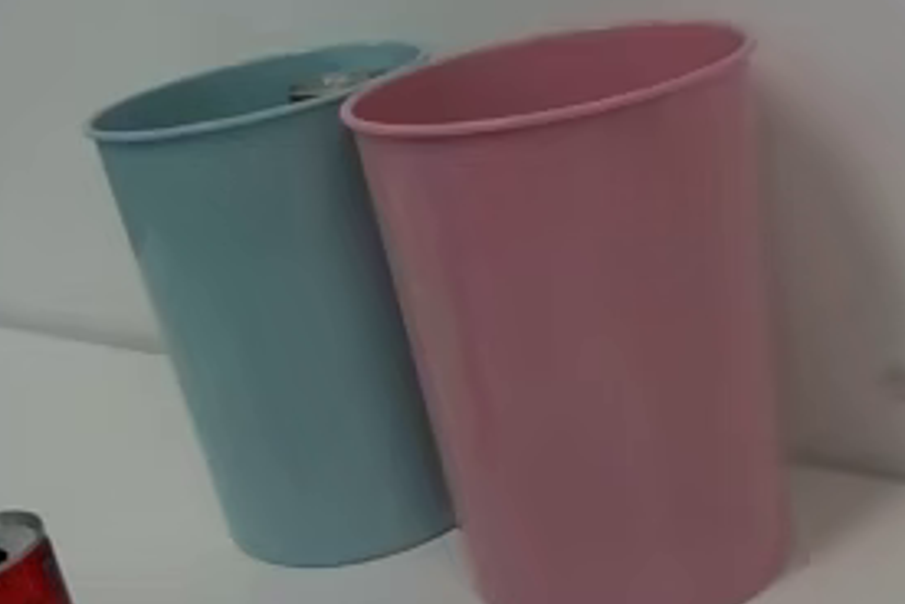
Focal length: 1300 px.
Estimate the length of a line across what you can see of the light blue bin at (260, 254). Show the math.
True size ~ 26.1 cm
Opposite edges: (253, 64), (286, 562)
Size in pixels = sqrt((286 - 253)**2 + (562 - 64)**2) = 499 px
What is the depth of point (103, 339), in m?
1.015
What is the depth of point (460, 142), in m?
0.448
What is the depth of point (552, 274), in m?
0.467
